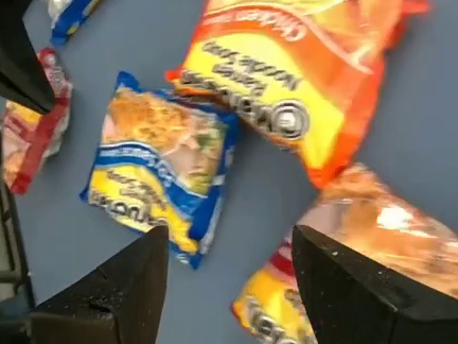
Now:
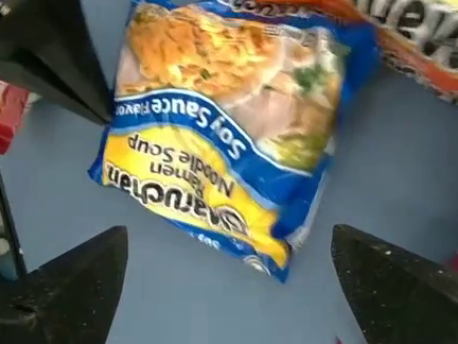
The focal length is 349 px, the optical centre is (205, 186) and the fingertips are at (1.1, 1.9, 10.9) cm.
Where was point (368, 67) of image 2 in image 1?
[235, 136]
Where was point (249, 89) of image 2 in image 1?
[173, 145]
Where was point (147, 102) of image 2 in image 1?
[120, 149]
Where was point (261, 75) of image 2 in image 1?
[180, 137]
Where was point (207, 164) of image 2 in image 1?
[153, 190]
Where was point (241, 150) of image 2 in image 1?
[171, 181]
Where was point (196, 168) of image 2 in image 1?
[148, 192]
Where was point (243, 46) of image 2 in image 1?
[173, 119]
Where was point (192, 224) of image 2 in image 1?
[145, 231]
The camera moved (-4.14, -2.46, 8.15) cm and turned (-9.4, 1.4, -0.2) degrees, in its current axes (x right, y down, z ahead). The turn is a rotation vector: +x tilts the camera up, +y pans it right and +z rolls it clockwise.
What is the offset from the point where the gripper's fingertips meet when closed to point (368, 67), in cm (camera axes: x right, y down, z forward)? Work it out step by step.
In image 1: (235, 136)
Lens distortion: small
Corrected for the turn = (235, 136) rotated by (9.4, -1.4, 0.2) degrees = (228, 76)
Parallax in x = 228 - 368 = -140 px
Pixels from centre = 228 - 205 = 23 px
Depth = (focal length * move right - pixels from centre * move ahead) / parallax = (349 * (-4.14) - 23 * 8.15) / (-140) = (-1444.86 - 187.45) / (-140) = -1632.31 / (-140) = 11.7 cm
Right of the camera = (x - centre x) * depth / focal length = (368 - 205) * 11.7 / 349 = 5.5 cm
Down from the camera = (y - centre y) * depth / focal length = (67 - 186) * 11.7 / 349 = -4.0 cm
Offset = (right, down, depth) - fingertips = (5.5, -4.0, 11.7) - (1.1, 1.9, 10.9) = (4.4, -5.9, 0.8) cm
Between the fingers? no
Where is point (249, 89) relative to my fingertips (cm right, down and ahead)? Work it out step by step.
In image 1: (173, 145)
Lens distortion: small
Corrected for the turn = (173, 145) rotated by (9.4, -1.4, 0.2) degrees = (163, 85)
Parallax in x = 163 - 249 = -86 px
Pixels from centre = 163 - 205 = -42 px
Depth = (focal length * move right - pixels from centre * move ahead) / parallax = (349 * (-4.14) - (-42) * 8.15) / (-86) = (-1444.86 - (-342.3)) / (-86) = -1102.56 / (-86) = 12.8 cm
Right of the camera = (x - centre x) * depth / focal length = (249 - 205) * 12.8 / 349 = 1.6 cm
Down from the camera = (y - centre y) * depth / focal length = (89 - 186) * 12.8 / 349 = -3.6 cm
Offset = (right, down, depth) - fingertips = (1.6, -3.6, 12.8) - (1.1, 1.9, 10.9) = (0.5, -5.5, 1.9) cm
Between the fingers? no
